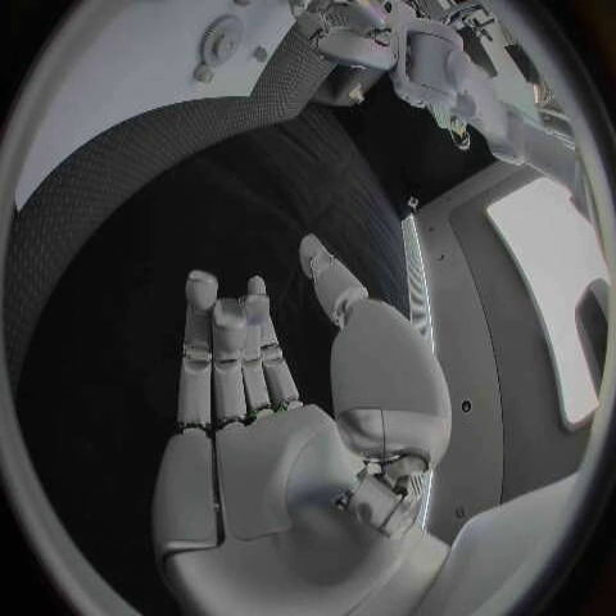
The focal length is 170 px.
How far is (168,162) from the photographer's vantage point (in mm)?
194
